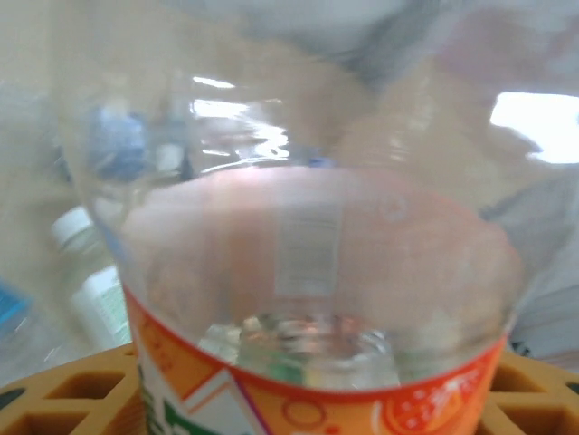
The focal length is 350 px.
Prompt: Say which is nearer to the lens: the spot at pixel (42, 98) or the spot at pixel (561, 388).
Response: The spot at pixel (561, 388).

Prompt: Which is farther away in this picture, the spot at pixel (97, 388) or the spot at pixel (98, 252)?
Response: The spot at pixel (98, 252).

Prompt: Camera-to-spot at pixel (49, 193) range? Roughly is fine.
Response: 283 mm.

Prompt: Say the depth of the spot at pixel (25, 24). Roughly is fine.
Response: 345 mm.

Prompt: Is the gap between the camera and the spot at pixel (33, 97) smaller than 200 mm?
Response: No.

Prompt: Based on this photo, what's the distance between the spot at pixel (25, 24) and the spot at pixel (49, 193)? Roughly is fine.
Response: 192 mm.

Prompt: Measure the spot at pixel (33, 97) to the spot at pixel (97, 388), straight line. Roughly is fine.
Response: 338 mm.

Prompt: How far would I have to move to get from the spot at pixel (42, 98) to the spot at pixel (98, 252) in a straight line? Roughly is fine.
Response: 157 mm.

